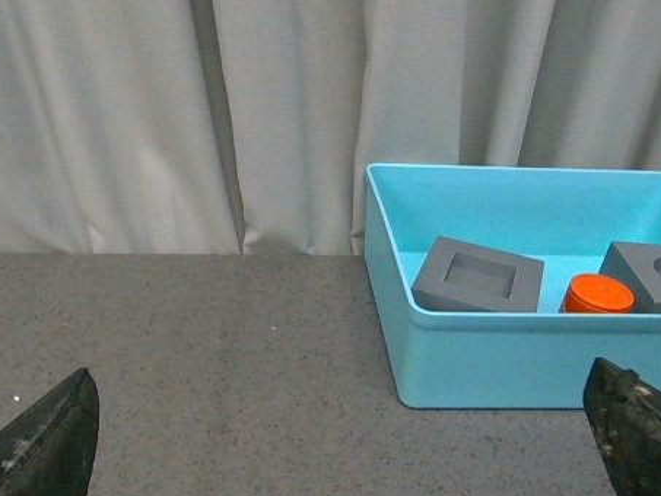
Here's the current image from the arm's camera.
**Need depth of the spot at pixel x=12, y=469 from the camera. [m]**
0.068 m.

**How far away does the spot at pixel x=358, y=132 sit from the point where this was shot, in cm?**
58.0 cm.

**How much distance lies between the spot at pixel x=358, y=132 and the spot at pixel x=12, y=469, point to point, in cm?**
53.5 cm.

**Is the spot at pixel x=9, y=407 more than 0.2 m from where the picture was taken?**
Yes.

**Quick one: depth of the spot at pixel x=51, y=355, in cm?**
46.9 cm.

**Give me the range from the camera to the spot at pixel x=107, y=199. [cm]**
57.9 cm.

